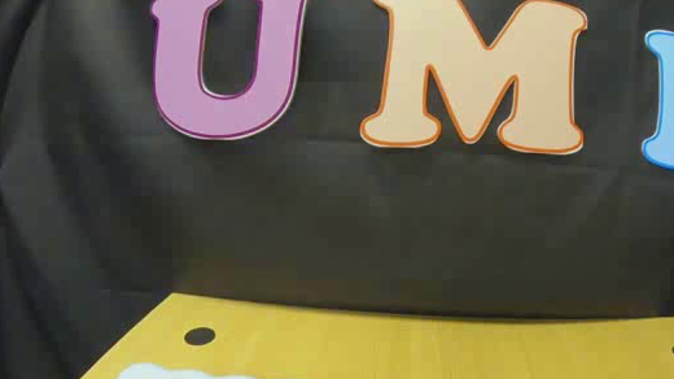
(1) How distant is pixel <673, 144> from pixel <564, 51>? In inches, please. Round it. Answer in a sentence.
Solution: Measured in 3D, the distance from pixel <564, 51> to pixel <673, 144> is 10 in.
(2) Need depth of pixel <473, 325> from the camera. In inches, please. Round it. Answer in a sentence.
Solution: Pixel <473, 325> lies at roughly 24 in from the camera.
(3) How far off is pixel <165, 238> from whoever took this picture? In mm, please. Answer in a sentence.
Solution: The distance from the camera to pixel <165, 238> is 729 mm.
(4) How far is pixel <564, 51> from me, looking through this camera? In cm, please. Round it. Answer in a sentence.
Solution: From the viewpoint of this photo, pixel <564, 51> is 53 cm away.
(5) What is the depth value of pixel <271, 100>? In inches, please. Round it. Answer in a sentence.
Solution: The depth of pixel <271, 100> is 24 in.
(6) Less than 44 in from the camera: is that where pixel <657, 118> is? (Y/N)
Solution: Y
